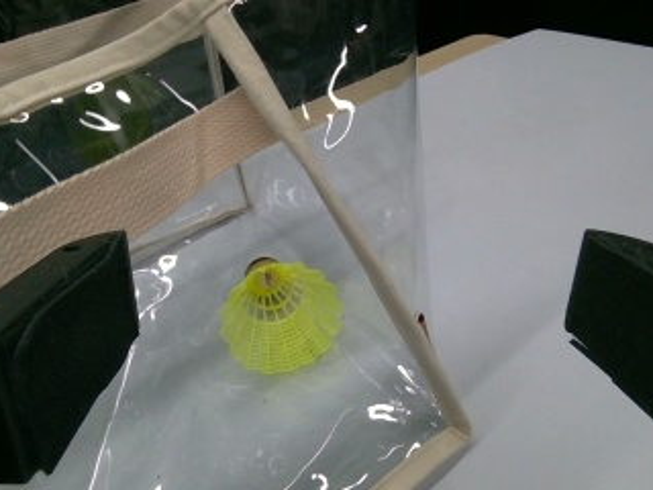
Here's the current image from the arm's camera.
closer to viewer the spot at <415, 352> vs the spot at <609, 148>	The spot at <415, 352>.
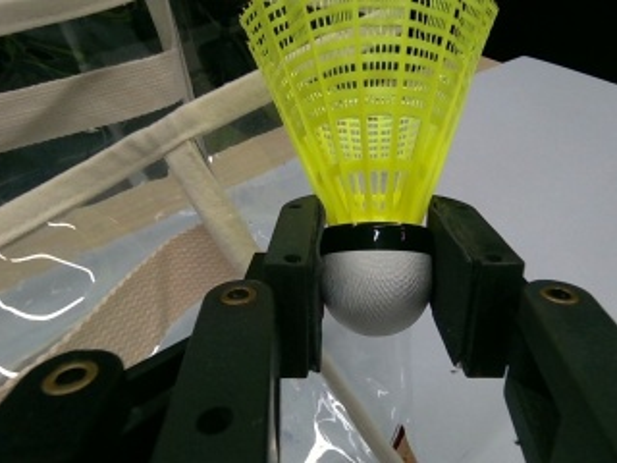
closer to viewer the spot at <39, 122> vs the spot at <594, 292>	The spot at <39, 122>.
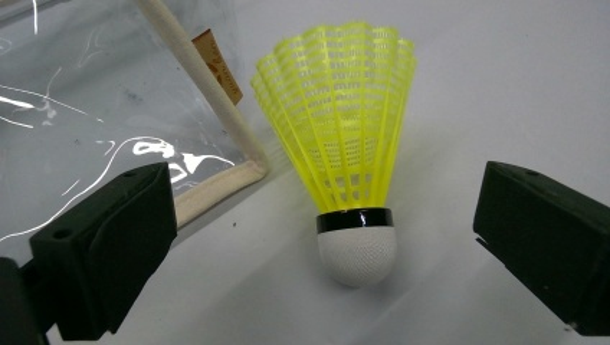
closer to viewer the bag @ <87, 108> vs the shuttlecock @ <346, 144>	The shuttlecock.
